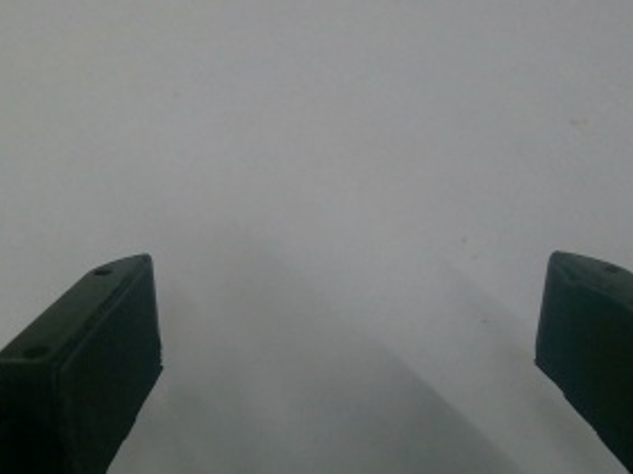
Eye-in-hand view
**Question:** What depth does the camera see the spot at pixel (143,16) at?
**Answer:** Roughly 18.0 centimeters from the viewpoint.

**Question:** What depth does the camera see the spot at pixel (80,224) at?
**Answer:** Roughly 12.7 centimeters from the viewpoint.

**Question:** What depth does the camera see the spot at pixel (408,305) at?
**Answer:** Roughly 13.1 centimeters from the viewpoint.

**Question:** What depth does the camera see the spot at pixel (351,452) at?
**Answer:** Roughly 10.7 centimeters from the viewpoint.

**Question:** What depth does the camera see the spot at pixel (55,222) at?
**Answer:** Roughly 12.6 centimeters from the viewpoint.

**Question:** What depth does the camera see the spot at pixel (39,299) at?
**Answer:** Roughly 11.4 centimeters from the viewpoint.

